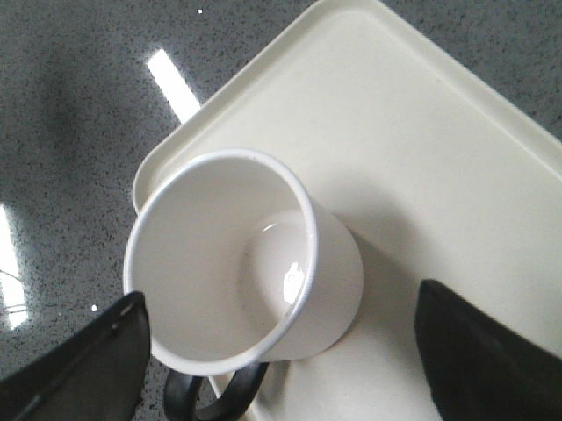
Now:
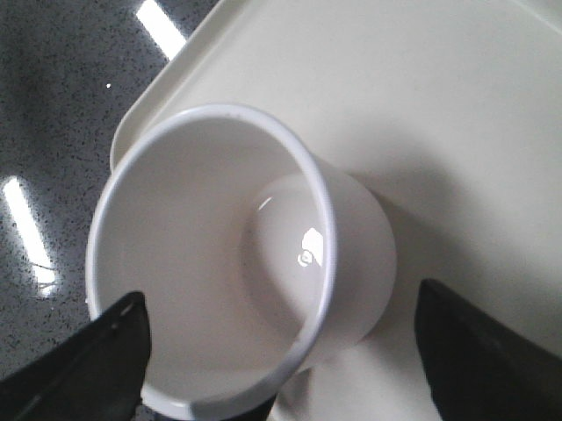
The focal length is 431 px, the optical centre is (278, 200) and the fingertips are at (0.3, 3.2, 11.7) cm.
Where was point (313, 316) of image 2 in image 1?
[290, 311]
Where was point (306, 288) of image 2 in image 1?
[288, 302]
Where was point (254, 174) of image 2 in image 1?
[257, 206]
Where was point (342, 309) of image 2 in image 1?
[316, 312]
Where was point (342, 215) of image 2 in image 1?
[323, 240]
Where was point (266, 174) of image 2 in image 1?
[266, 208]
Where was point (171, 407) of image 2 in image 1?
[176, 361]
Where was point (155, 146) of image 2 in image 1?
[188, 175]
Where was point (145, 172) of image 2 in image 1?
[177, 194]
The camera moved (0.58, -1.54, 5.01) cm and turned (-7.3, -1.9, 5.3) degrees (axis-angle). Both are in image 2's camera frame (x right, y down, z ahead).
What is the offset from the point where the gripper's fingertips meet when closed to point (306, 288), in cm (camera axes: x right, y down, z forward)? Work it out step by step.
Same point in image 1: (288, 302)
Lens distortion: small
Without the rotation = (288, 302) rotated by (7.3, 1.9, -5.3) degrees = (309, 244)
Shift in y = 244 - 288 = -44 px
Pixels from centre = 244 - 200 = 44 px
Depth = (focal length * move down - pixels from centre * move ahead) / shift = (431 * (-1.54) - 44 * 5.01) / (-44) = (-663.74 - 220.44) / (-44) = -884.18 / (-44) = 20.1 cm
Right of the camera = (x - centre x) * depth / focal length = (306 - 278) * 20.1 / 431 = 1.3 cm
Down from the camera = (y - centre y) * depth / focal length = (288 - 200) * 20.1 / 431 = 4.1 cm
Offset = (right, down, depth) - fingertips = (1.3, 4.1, 20.1) - (0.3, 3.2, 11.7) = (1.0, 0.9, 8.4) cm
Between the fingers? no
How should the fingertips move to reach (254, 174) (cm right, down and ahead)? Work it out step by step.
Same point in image 1: (257, 206)
Lens distortion: small
Without the rotation = (257, 206) rotated by (7.3, 1.9, -5.3) degrees = (269, 152)
Shift in y = 152 - 174 = -22 px
Pixels from centre = 152 - 200 = -48 px
Depth = (focal length * move down - pixels from centre * move ahead) / shift = (431 * (-1.54) - (-48) * 5.01) / (-22) = (-663.74 - (-240.48)) / (-22) = -423.26 / (-22) = 19.2 cm
Right of the camera = (x - centre x) * depth / focal length = (254 - 278) * 19.2 / 431 = -1.1 cm
Down from the camera = (y - centre y) * depth / focal length = (174 - 200) * 19.2 / 431 = -1.2 cm
Offset = (right, down, depth) - fingertips = (-1.1, -1.2, 19.2) - (0.3, 3.2, 11.7) = (-1.4, -4.4, 7.5) cm
Between the fingers? no
